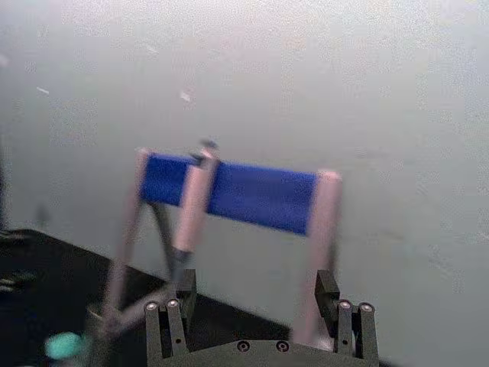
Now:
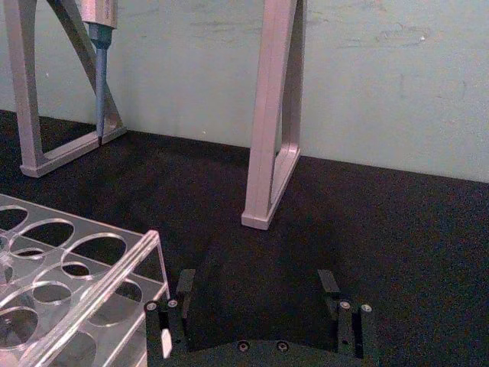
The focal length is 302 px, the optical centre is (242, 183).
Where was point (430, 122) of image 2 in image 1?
[458, 340]
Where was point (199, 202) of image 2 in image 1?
out of view
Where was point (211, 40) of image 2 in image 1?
[263, 236]
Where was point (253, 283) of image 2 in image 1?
out of view
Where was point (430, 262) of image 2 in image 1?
out of view
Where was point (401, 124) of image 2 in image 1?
[429, 335]
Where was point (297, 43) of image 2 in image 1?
[330, 269]
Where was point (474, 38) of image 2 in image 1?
[485, 277]
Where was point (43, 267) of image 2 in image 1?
out of view
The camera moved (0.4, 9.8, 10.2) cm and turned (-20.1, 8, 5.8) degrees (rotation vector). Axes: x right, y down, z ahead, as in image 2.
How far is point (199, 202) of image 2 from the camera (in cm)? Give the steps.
Same point in image 1: out of view, so can't triangulate
Depth ~ 31.3 cm
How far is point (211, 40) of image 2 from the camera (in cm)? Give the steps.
Same point in image 1: (263, 236)
Lens distortion: small
Corrected for the turn = (263, 236) rotated by (20.1, -8, -5.8) degrees = (220, 129)
Parallax in y = 129 - 40 = 89 px
Pixels from centre = 129 - 183 = -54 px
Depth = (focal length * move down - pixels from centre * move ahead) / parallax = (302 * 9.8 - (-54) * 10.2) / 89 = (2959.6 - (-550.8)) / 89 = 3510.4 / 89 = 39.4 cm
